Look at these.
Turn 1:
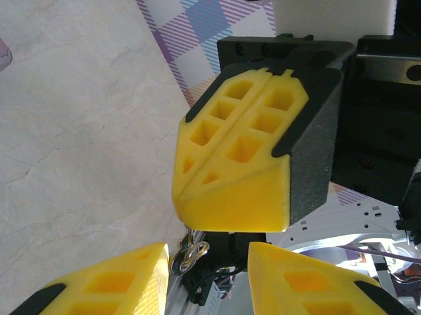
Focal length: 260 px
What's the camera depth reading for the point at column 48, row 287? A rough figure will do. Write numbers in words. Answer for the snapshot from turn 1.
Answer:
six centimetres
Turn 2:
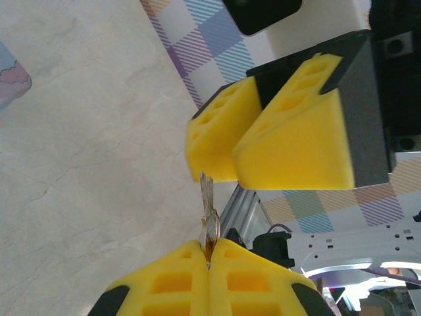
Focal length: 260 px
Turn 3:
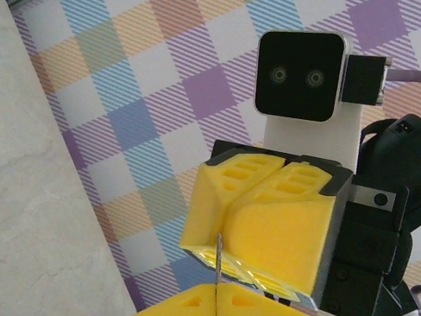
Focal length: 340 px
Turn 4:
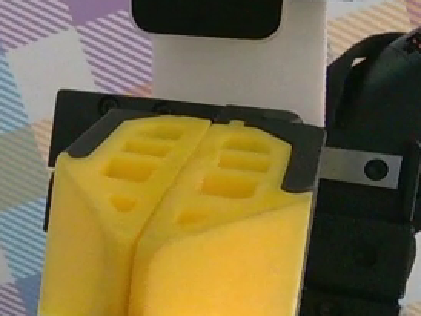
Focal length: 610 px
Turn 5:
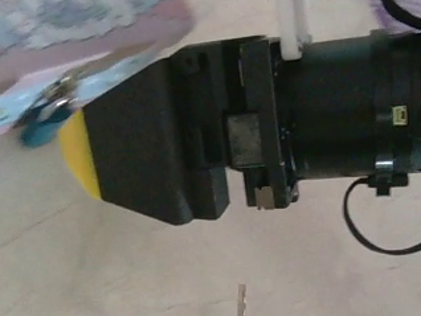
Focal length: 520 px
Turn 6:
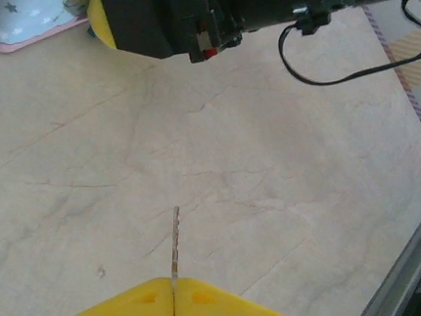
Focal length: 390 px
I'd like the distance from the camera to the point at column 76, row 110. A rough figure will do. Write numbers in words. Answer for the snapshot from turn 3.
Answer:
seventy-four centimetres
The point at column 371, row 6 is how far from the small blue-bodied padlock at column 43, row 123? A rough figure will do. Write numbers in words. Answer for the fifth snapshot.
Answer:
fifty-four centimetres
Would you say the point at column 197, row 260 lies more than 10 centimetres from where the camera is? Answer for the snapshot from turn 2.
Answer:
no
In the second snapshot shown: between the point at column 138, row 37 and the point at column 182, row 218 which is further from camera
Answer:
the point at column 138, row 37
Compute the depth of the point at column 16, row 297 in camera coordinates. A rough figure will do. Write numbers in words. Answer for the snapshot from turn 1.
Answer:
twenty-four centimetres
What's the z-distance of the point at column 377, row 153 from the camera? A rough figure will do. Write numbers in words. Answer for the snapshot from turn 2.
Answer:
ten centimetres
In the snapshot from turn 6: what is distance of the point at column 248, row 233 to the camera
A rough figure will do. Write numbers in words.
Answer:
thirty-one centimetres
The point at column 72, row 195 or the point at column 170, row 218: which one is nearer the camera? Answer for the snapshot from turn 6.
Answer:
the point at column 72, row 195
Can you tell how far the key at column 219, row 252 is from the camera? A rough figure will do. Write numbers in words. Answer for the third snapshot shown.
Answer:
ten centimetres
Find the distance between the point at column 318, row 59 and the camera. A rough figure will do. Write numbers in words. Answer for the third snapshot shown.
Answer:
sixteen centimetres
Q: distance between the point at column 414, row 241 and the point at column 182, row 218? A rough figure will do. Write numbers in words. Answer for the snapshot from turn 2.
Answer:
thirty-five centimetres
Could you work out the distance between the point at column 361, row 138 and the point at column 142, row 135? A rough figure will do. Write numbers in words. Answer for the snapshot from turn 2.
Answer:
forty-one centimetres
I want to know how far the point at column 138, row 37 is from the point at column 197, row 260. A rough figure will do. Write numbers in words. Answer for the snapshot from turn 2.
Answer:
fifty-nine centimetres
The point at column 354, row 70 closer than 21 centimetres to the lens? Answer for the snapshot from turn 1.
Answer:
yes
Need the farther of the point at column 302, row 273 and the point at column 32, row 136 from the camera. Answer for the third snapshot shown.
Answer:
the point at column 32, row 136
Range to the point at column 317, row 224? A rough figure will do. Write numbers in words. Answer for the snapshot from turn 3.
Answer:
ten centimetres
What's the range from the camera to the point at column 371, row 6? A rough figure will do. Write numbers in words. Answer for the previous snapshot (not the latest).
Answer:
sixty-nine centimetres
